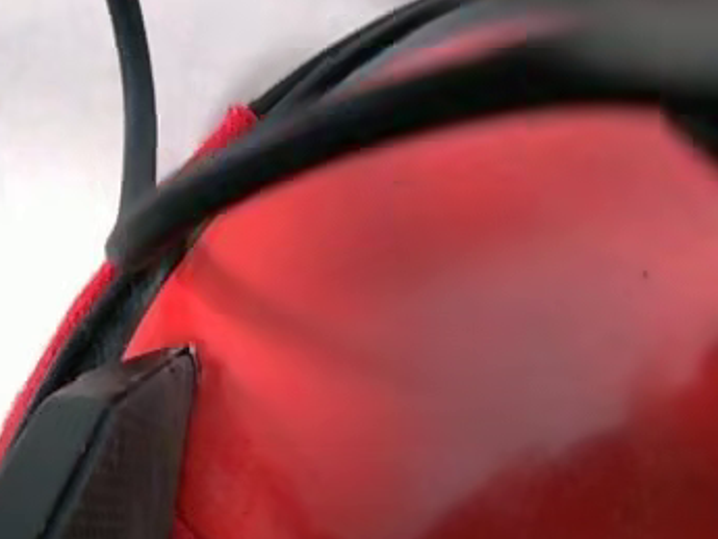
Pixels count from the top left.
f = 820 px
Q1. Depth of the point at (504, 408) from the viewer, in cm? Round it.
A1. 10 centimetres.

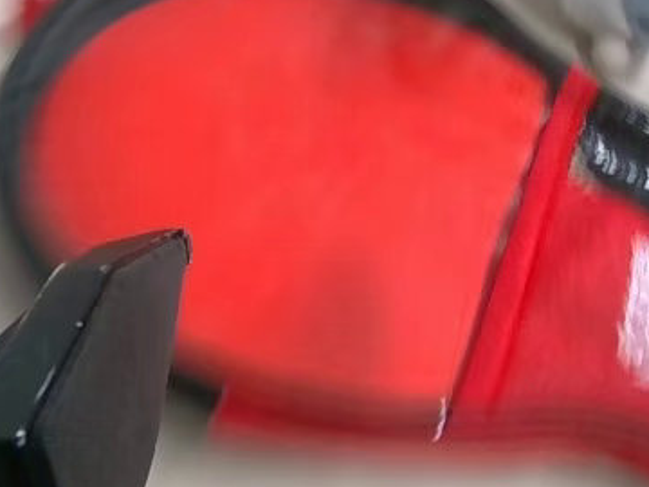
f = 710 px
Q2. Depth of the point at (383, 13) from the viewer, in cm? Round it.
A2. 24 centimetres.

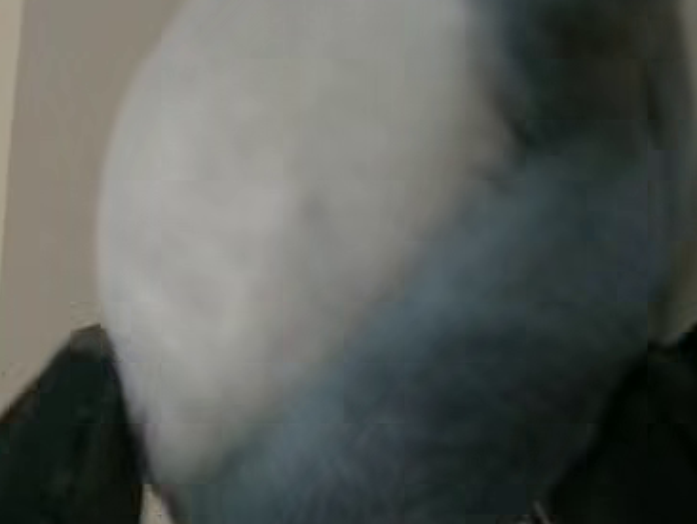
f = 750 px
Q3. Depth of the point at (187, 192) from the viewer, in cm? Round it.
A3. 7 centimetres.

